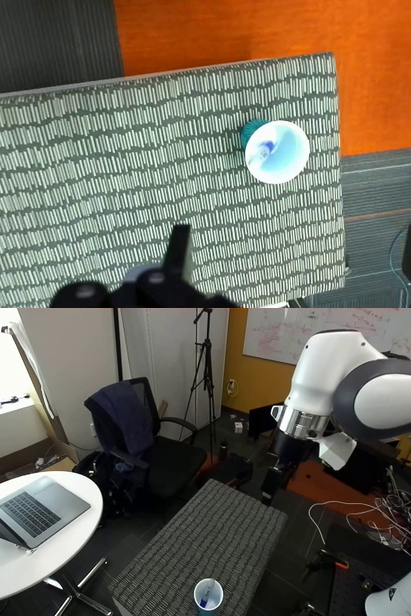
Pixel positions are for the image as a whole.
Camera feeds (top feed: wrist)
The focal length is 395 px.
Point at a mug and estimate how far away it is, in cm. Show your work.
Position in the image: (292, 156)
Opposite edges: (244, 155), (309, 144)
Apparent size = √((309 − 244)² + (155 − 144)²) = 66 px
Actual size ≈ 9.6 cm
Depth = focal length × actual size / apparent size = 395 × 9.6 / 66 = 57.5 cm
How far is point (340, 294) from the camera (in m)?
1.575
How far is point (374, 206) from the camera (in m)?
1.449
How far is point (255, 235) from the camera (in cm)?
75.0
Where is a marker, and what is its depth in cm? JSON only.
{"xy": [261, 154], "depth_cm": 62.3}
